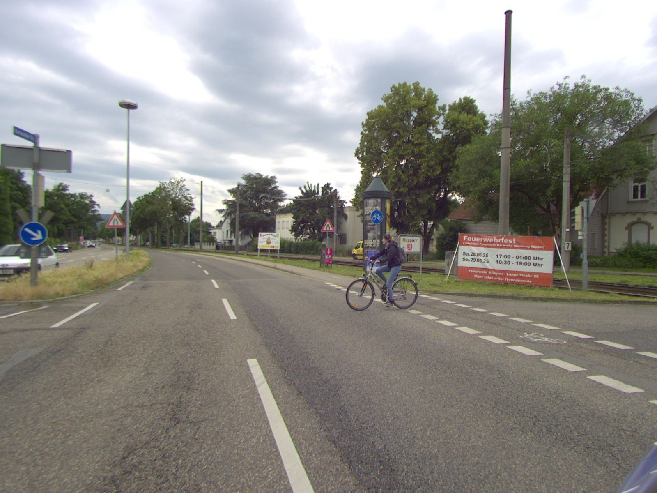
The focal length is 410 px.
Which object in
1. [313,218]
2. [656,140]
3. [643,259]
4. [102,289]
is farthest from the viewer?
[313,218]

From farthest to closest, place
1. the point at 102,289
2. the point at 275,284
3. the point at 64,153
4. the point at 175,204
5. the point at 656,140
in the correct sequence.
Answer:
the point at 175,204
the point at 656,140
the point at 275,284
the point at 102,289
the point at 64,153

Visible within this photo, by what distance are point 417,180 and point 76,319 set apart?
154 ft

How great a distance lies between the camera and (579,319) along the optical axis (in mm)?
8067

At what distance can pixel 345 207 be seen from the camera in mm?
69137

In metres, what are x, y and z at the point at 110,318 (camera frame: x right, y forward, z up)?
(-4.31, 8.21, -1.36)

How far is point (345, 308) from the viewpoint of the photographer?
9.31 meters

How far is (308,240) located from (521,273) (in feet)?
171

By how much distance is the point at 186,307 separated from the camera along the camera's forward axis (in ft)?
31.1

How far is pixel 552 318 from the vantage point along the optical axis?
8195mm

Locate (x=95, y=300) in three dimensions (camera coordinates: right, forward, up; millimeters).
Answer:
(-5969, 10636, -1320)

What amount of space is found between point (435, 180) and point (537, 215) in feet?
57.4

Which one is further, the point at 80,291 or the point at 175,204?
the point at 175,204

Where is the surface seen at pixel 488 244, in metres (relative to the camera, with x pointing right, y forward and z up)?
(6.22, 15.60, 0.08)

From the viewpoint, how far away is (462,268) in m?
16.1

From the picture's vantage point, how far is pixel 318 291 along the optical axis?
12.9 meters

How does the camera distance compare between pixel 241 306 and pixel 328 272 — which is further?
pixel 328 272

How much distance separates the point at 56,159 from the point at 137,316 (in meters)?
5.85

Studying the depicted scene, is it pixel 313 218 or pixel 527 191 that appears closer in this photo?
pixel 527 191

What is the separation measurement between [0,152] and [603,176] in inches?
1486

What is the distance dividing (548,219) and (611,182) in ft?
20.8

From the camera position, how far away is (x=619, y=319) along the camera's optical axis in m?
8.18

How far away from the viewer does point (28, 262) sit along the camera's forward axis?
1559 centimetres
